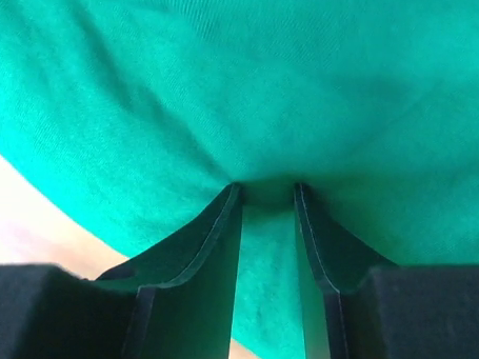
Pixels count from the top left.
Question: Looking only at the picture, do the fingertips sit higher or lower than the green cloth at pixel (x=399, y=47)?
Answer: In the picture, the fingertips appear lower than the green cloth at pixel (x=399, y=47).

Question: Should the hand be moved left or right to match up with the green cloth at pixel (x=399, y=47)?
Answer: Pretty sure it's right.

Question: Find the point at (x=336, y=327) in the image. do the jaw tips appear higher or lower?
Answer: In the image, the jaw tips appear higher than the point at (x=336, y=327).

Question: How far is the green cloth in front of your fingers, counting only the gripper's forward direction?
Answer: Roughly 1.1 cm ahead of the tips.

